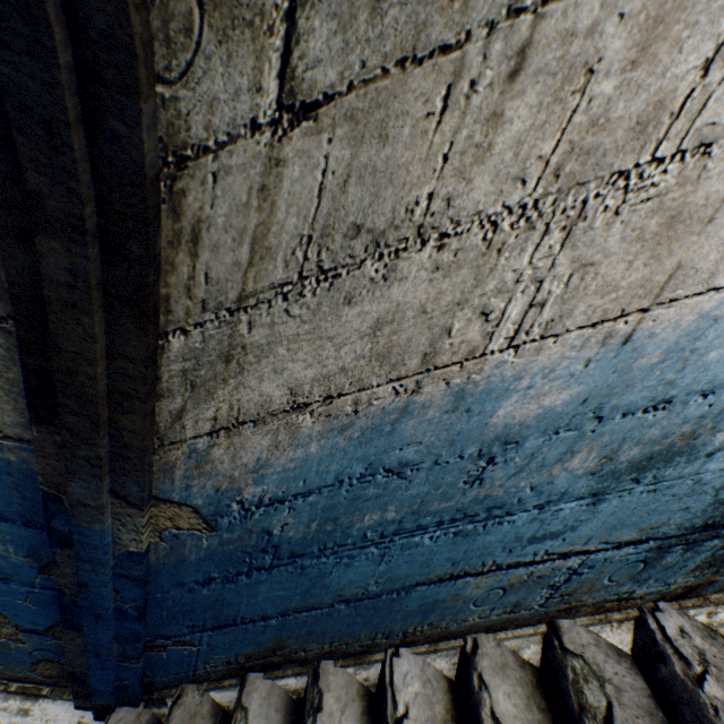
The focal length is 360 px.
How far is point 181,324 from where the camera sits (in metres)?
0.77

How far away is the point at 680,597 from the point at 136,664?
6.51 feet

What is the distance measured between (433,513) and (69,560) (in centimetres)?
109

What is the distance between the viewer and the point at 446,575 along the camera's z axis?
3.87 feet

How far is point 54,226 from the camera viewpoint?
23.7 inches

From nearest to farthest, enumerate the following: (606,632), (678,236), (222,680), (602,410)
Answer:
(678,236), (602,410), (606,632), (222,680)

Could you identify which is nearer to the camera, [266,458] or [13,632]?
[266,458]

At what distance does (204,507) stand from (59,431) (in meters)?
0.40

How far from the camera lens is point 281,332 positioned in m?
0.78

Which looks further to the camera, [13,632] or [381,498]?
[13,632]

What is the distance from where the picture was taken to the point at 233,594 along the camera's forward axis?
1.23m

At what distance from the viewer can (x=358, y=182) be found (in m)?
0.64

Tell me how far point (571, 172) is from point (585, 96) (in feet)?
0.35

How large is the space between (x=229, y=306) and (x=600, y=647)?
1.62 metres

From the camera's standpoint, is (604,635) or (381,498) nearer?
(381,498)

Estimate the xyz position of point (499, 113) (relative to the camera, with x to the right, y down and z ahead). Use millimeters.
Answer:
(223, -403, 588)

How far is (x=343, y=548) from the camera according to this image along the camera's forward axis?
111cm

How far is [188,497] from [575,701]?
1.34 meters

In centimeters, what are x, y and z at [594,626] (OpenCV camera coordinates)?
(83, 94, 129)

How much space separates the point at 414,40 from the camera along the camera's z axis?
0.53 meters

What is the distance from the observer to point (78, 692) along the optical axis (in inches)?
58.4

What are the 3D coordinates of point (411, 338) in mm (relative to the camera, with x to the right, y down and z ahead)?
(107, -50, 784)

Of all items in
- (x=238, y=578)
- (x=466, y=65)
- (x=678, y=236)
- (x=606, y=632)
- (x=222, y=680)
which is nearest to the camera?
(x=466, y=65)
